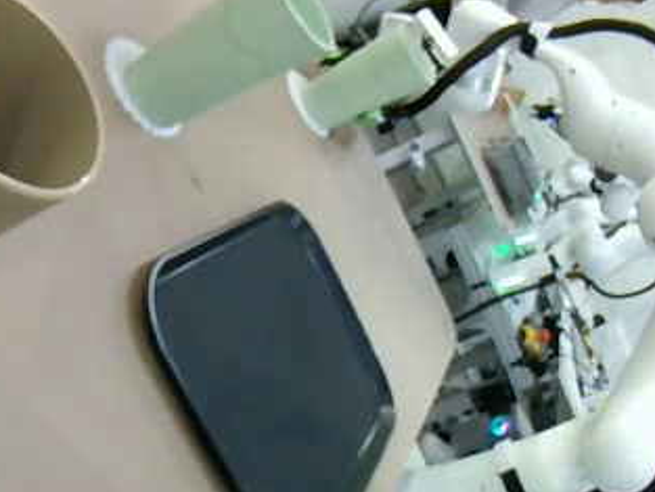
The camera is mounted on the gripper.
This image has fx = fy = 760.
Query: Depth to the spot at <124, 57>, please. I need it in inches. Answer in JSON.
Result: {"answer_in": 24.8}
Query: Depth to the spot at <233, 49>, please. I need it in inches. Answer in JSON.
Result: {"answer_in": 22.8}
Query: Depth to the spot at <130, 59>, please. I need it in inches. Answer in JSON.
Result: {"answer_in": 25.2}
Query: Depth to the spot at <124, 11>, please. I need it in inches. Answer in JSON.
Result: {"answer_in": 26.3}
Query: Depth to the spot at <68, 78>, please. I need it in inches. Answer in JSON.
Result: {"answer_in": 10.7}
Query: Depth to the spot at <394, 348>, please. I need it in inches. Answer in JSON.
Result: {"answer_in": 35.9}
